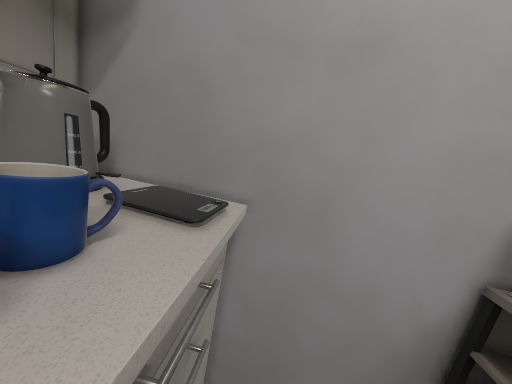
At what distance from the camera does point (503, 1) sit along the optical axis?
446 millimetres

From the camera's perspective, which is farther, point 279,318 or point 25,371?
point 279,318

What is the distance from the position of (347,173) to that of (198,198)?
423 mm

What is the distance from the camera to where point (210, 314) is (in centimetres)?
57.5

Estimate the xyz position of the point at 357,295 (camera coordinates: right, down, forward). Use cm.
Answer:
(32.5, 33.2, 61.3)

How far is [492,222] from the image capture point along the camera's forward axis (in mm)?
526

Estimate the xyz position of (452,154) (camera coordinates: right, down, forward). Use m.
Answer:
(0.526, -0.100, 0.512)

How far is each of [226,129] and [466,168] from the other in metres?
0.670

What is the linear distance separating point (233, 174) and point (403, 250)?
56.1 centimetres

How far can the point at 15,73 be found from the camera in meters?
0.327

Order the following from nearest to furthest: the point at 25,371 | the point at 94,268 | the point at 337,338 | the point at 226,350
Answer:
the point at 25,371, the point at 94,268, the point at 337,338, the point at 226,350

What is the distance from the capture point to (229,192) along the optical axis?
613 mm

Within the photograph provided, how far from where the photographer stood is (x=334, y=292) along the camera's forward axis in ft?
2.039

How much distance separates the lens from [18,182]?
165 mm

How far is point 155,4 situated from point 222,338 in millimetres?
1108

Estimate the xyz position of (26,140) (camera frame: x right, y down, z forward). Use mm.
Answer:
(-419, -94, 348)

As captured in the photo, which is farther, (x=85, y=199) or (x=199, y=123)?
(x=199, y=123)

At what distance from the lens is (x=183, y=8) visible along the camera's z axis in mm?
541

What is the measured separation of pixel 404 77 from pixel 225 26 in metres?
0.501

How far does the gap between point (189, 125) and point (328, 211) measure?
50.3 cm

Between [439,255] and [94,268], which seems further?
[439,255]

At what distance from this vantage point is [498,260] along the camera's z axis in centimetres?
54.0

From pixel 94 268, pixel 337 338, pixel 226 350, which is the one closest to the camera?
pixel 94 268
